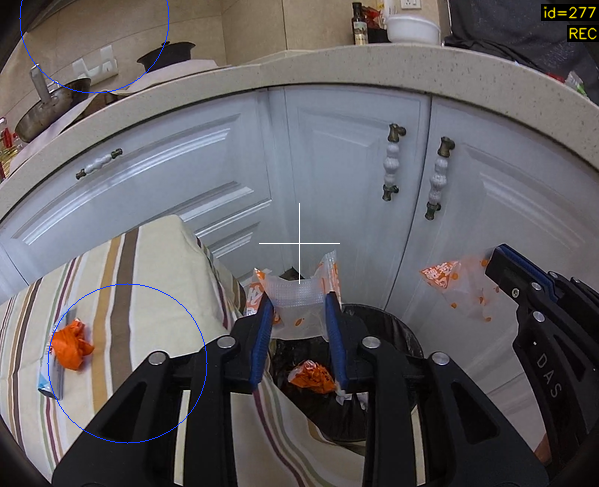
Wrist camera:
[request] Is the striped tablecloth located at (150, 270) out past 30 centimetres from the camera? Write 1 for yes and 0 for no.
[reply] 0
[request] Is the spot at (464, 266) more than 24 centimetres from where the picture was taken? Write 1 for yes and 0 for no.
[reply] 0
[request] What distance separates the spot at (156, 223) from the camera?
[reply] 31.8 centimetres
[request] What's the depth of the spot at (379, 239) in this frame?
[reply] 42.0 centimetres
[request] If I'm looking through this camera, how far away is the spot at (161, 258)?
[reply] 25.1 centimetres
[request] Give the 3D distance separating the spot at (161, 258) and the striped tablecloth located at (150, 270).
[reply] 2.2 centimetres
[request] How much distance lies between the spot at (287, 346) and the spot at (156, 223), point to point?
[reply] 31.7 centimetres
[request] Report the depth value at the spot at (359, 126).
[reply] 33.3 centimetres
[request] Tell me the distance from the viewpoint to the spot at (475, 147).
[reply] 20.0 centimetres
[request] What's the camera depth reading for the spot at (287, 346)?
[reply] 40.2 centimetres
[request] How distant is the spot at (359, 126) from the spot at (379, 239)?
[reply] 20.9 centimetres
